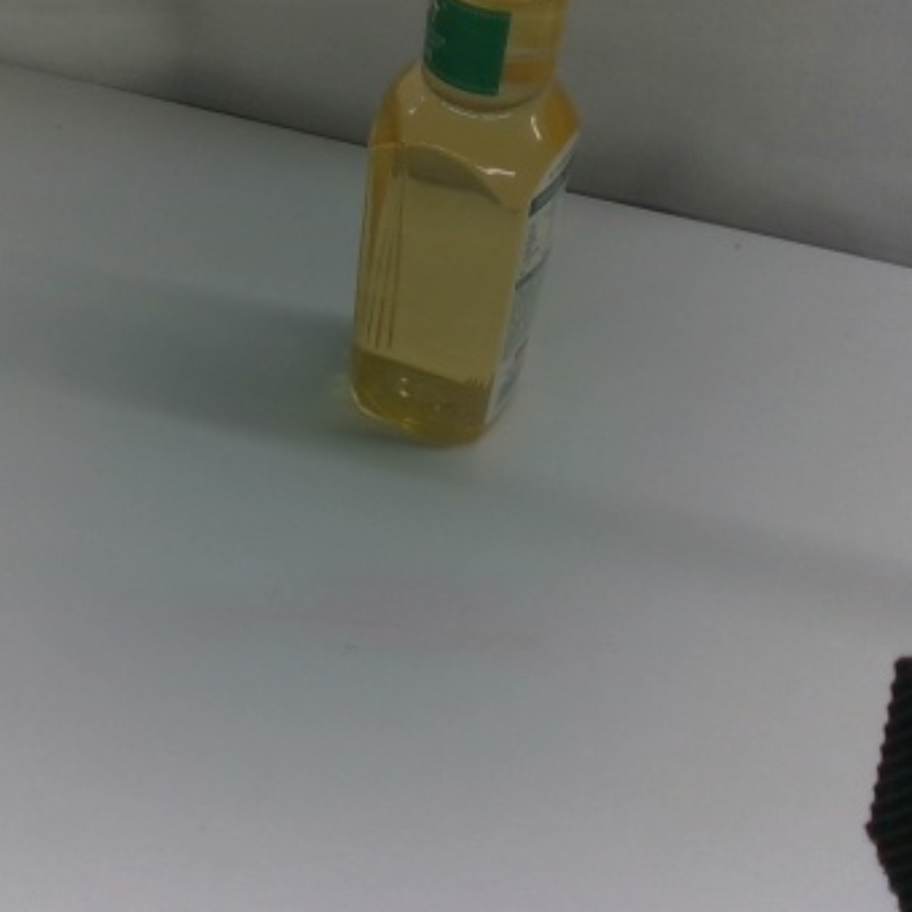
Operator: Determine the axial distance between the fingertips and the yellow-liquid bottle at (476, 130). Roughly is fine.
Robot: 11 inches
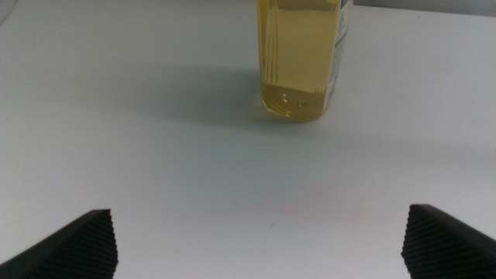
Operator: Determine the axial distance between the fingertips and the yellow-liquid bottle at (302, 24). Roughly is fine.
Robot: 5 inches
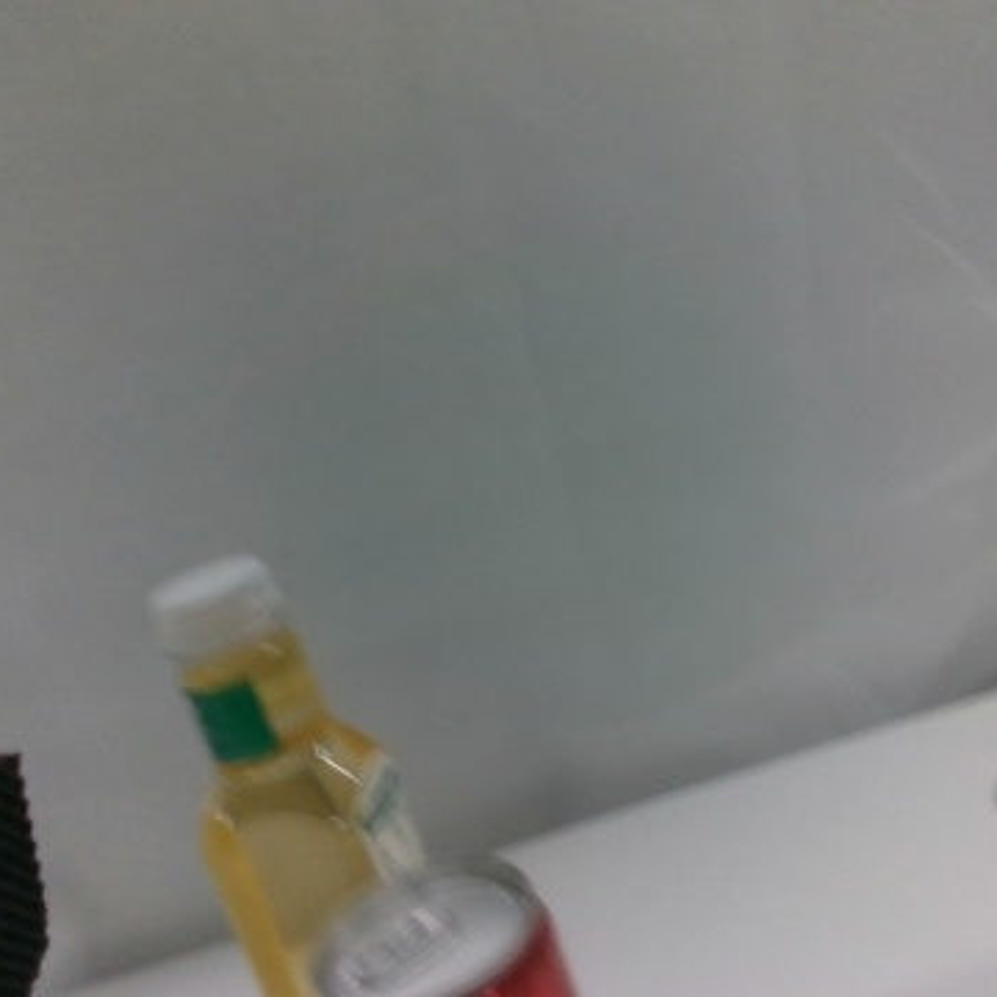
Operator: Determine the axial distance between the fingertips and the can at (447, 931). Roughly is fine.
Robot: 5 inches
